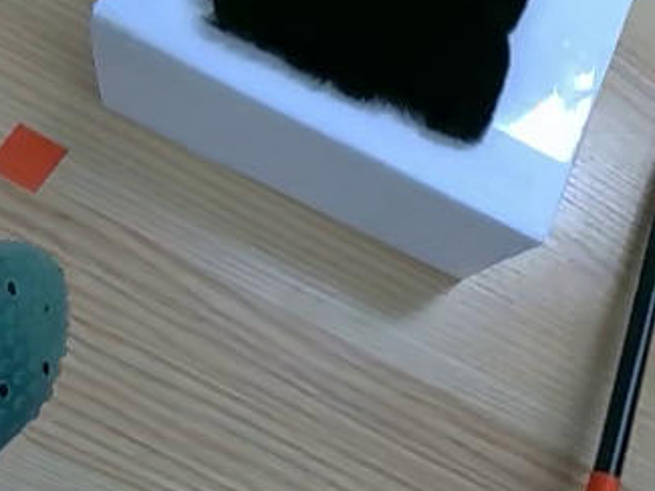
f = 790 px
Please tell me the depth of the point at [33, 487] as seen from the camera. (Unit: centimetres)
Close to 28.1 centimetres.
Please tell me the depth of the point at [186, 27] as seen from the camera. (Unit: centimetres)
Close to 23.9 centimetres.
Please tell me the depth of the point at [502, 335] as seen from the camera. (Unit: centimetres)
Close to 32.5 centimetres.
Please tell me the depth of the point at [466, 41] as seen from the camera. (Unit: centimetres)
Close to 24.6 centimetres.
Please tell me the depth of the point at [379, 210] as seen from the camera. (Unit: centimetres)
Close to 28.5 centimetres.
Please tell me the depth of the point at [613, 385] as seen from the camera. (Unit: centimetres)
Close to 31.1 centimetres.
